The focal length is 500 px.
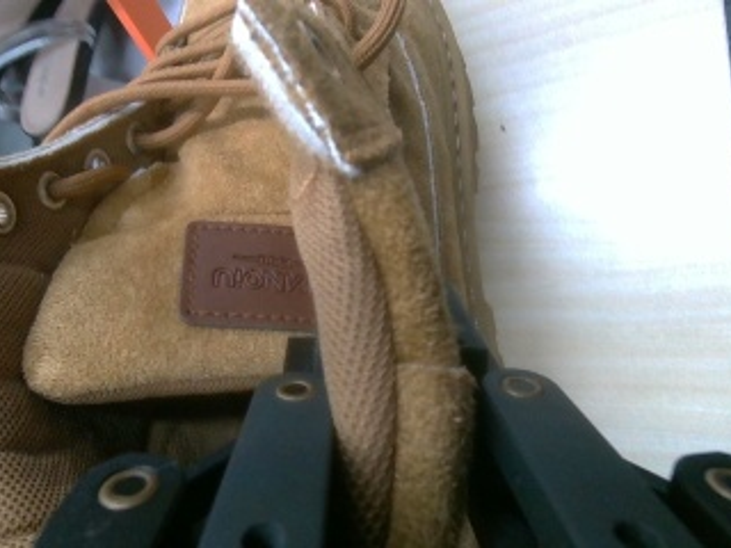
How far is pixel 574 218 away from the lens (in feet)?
0.76

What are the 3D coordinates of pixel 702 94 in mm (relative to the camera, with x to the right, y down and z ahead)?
(136, -73, 209)

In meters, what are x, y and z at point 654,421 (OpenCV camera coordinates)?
(0.123, 0.063, 0.219)

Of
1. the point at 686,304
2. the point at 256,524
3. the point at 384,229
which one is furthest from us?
the point at 686,304

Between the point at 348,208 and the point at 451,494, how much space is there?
42mm

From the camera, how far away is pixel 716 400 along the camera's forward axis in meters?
0.21

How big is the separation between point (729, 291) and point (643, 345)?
38 millimetres

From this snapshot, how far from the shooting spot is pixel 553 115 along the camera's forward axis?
0.23 metres

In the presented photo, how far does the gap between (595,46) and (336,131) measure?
0.663ft

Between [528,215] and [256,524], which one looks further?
[528,215]

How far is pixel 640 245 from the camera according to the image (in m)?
0.22

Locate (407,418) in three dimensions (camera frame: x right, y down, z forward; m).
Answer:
(0.006, 0.020, 0.069)

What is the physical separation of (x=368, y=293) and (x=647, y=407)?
0.652 feet

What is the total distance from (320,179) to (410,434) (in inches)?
1.52

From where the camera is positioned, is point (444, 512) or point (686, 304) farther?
point (686, 304)

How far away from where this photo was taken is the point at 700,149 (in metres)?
0.21

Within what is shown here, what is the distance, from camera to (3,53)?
310 millimetres

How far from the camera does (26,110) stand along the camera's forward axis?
0.30 meters

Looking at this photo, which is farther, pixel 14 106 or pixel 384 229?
pixel 14 106

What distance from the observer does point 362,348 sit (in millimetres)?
71

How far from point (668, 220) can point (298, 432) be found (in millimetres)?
208

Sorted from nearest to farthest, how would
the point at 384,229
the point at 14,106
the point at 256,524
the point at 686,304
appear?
the point at 256,524, the point at 384,229, the point at 686,304, the point at 14,106

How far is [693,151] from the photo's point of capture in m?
0.21
